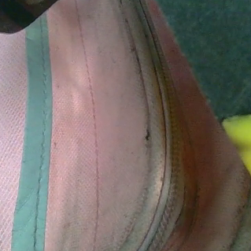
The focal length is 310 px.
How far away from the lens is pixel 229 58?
0.140 ft

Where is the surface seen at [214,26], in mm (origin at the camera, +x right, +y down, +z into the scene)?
(12, -13, 42)

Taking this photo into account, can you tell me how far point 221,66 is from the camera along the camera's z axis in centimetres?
4.4

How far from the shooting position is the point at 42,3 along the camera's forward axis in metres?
0.101

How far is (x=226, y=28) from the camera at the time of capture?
0.042m

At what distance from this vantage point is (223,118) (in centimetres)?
4.6

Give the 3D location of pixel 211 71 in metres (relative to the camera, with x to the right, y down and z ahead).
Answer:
(0.012, -0.008, 0.044)

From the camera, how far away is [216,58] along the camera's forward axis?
0.043 m

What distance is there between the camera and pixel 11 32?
0.345 feet

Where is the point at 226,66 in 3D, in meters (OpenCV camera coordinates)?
(0.014, -0.008, 0.043)

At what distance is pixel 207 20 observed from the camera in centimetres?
4.2

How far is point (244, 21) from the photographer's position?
41 mm
